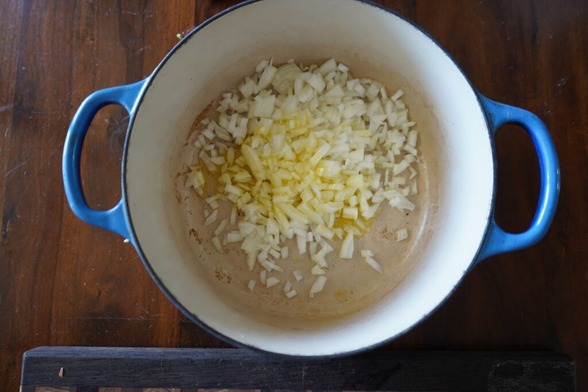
[request] how wide is the diced onion pile, more than 8 centimetres? True or false?
[reply] true
